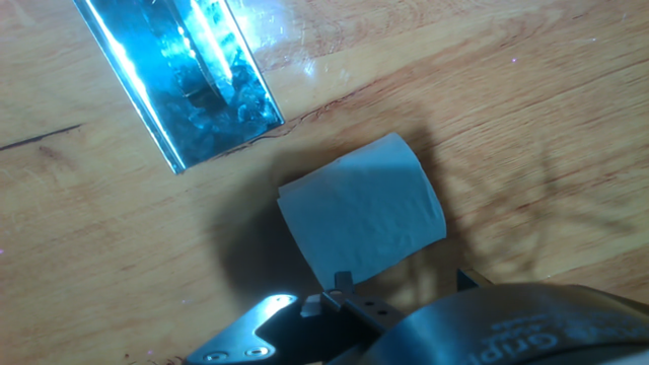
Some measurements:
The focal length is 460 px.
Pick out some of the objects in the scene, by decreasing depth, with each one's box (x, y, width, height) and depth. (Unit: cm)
- shiny metal box: [75, 0, 208, 173], 37.3 cm
- white paper piece: [278, 133, 168, 156], 33.5 cm

